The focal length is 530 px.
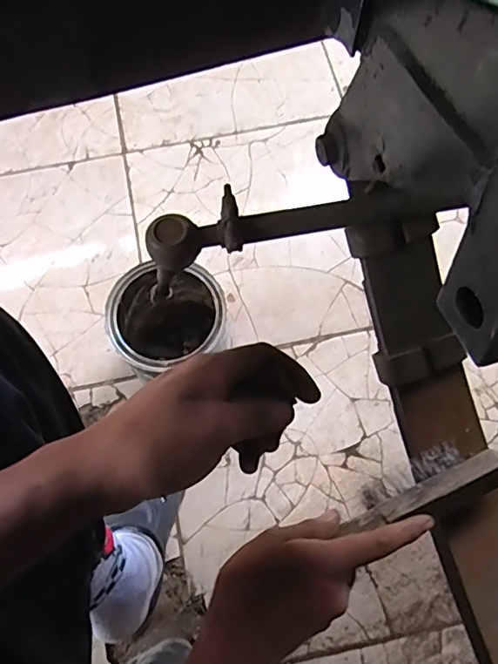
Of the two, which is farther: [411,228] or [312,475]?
[312,475]

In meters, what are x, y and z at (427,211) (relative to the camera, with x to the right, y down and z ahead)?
(0.139, -0.094, 0.410)

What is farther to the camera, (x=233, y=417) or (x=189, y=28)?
(x=189, y=28)

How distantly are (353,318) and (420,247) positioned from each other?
0.385 meters

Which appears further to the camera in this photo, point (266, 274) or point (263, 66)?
point (263, 66)

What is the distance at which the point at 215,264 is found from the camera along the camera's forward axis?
2.707 feet

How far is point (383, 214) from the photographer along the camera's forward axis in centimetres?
41.5

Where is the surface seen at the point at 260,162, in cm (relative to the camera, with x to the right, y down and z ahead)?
(2.0, -29.1, 90.6)

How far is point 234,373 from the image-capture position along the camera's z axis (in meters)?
0.305

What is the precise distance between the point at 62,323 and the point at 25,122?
15.20 inches

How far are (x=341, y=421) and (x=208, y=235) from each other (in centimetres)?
42.9

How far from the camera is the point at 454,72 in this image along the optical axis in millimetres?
242

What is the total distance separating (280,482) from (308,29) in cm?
55.9

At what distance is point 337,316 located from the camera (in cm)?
80.7

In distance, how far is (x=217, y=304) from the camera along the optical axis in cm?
66.4

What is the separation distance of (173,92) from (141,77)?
66.9 centimetres

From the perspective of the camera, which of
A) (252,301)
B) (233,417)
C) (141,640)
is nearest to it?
(233,417)

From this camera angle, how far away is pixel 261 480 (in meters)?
0.729

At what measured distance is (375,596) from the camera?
67.3 cm

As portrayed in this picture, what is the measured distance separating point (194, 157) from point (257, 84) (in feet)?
0.589

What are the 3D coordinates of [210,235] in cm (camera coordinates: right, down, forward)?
(-3.0, -7.5, 41.0)

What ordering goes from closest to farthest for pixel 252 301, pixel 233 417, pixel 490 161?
pixel 490 161 < pixel 233 417 < pixel 252 301

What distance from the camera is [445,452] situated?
0.448 metres
